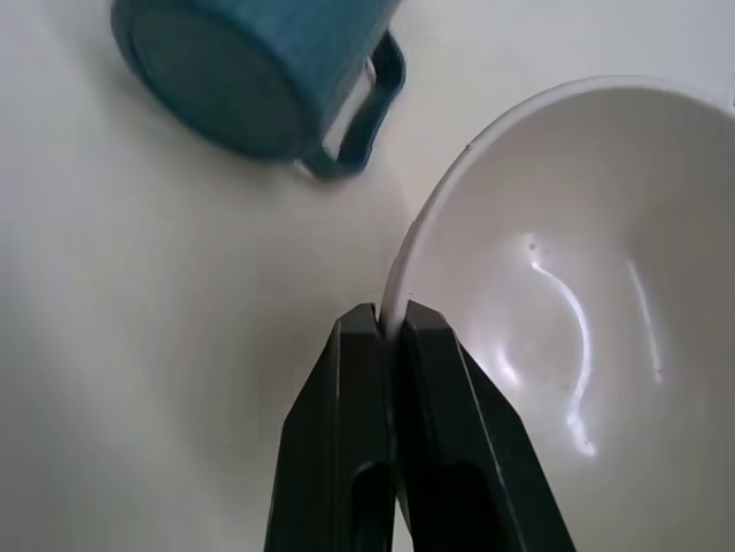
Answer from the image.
> Give the depth of the bowl at x=563, y=335 relative to the camera.
14.3 cm
> Give the depth of pixel x=616, y=201 relative to the camera.
13.5 cm
> Give the depth of pixel x=501, y=291 relative to the camera.
13.6 cm
> Give the depth of pixel x=299, y=179 relative to the camera.
20.1 cm
> Give the depth of pixel x=577, y=450 relative to the camera.
14.0 cm
